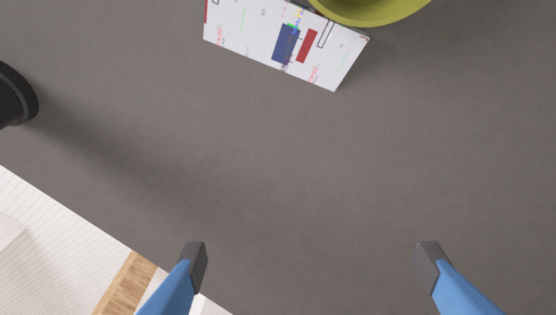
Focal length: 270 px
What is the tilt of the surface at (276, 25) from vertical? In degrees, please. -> Approx. 68 degrees
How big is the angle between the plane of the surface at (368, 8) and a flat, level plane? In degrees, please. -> Approx. 82 degrees
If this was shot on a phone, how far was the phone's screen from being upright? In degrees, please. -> Approx. 54 degrees
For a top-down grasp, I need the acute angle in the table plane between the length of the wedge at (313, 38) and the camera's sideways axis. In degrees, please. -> Approx. 20 degrees
